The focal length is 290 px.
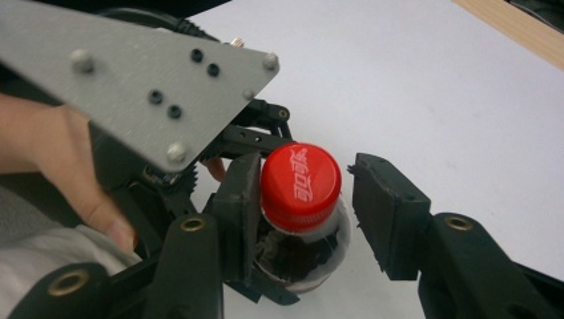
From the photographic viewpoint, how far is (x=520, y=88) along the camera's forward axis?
1.173 ft

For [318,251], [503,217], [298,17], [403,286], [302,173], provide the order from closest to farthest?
[302,173], [318,251], [403,286], [503,217], [298,17]

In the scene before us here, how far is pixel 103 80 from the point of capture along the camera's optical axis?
0.279ft

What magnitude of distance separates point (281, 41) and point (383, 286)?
13.50 inches

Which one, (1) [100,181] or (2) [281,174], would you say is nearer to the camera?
(2) [281,174]

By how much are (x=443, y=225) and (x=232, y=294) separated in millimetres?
233

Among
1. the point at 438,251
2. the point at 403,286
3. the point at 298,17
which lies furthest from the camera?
the point at 298,17

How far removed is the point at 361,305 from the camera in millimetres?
250

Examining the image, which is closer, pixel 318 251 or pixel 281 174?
pixel 281 174

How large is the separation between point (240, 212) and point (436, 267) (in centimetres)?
4.7

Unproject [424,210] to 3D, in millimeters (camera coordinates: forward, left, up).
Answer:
(72, -36, -13)

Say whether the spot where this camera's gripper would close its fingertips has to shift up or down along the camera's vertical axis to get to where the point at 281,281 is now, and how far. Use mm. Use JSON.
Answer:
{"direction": "down", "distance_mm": 53}

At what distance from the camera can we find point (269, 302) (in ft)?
0.83

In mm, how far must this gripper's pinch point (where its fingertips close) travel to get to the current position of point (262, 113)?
74

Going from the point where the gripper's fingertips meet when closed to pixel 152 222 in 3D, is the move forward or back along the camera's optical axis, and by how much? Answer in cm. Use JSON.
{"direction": "forward", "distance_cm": 2.4}

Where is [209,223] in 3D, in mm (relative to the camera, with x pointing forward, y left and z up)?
(67, 17, -15)

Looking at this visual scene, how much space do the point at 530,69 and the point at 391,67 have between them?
17.5cm

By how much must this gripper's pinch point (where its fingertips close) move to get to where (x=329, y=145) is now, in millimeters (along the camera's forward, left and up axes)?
(220, -46, 22)

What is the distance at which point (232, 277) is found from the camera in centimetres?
7.5

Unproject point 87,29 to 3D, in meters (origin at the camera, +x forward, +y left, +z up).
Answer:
(0.084, 0.057, 0.038)

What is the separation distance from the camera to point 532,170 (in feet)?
0.99

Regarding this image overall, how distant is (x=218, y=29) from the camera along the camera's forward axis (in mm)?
443

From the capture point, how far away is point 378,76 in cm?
37.9

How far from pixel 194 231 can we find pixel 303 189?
0.171 ft

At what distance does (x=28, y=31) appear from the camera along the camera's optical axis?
0.08m

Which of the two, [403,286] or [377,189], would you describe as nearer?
[377,189]

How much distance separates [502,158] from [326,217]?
0.31 meters
